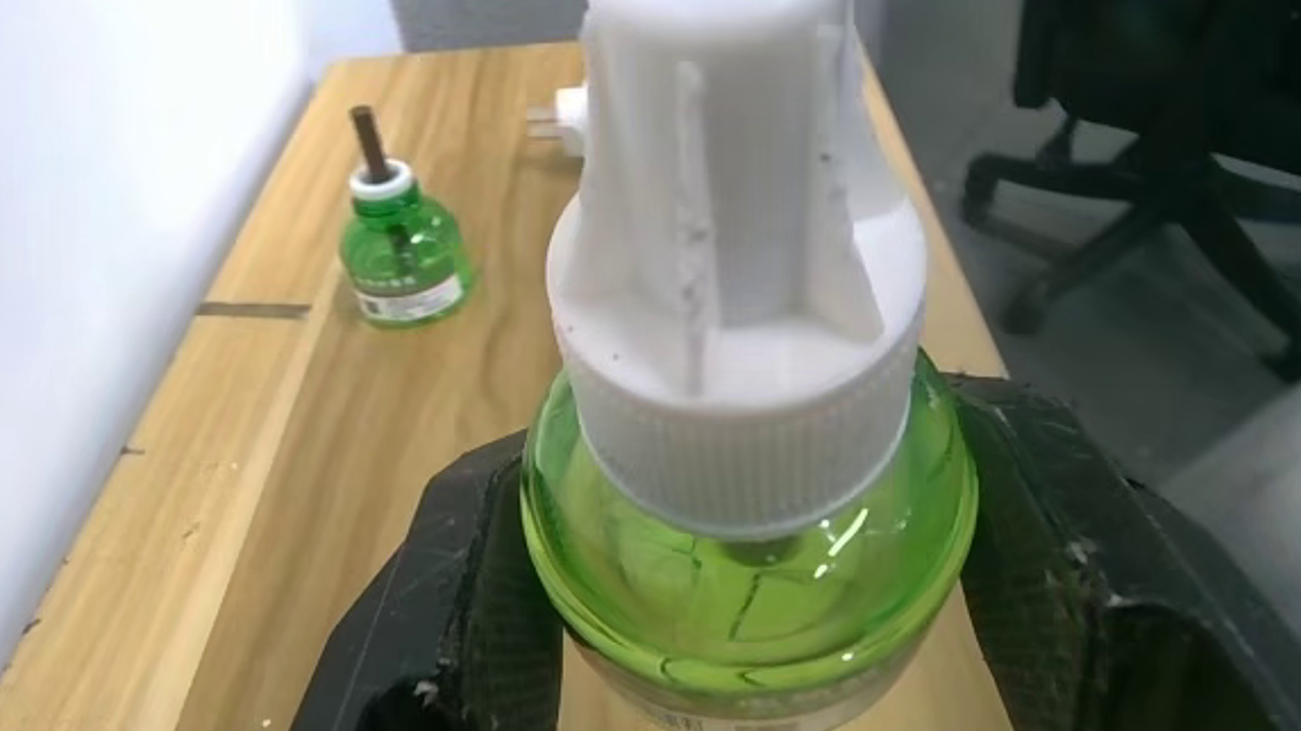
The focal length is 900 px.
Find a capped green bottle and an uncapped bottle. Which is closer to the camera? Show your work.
Capped green bottle: at (741, 391), depth ≈ 6.1 cm
Uncapped bottle: at (403, 250), depth ≈ 32.6 cm
Compare the depths: 6.1 < 32.6
Answer: capped green bottle
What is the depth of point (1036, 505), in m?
0.070
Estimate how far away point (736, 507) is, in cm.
6.7
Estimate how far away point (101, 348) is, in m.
0.324
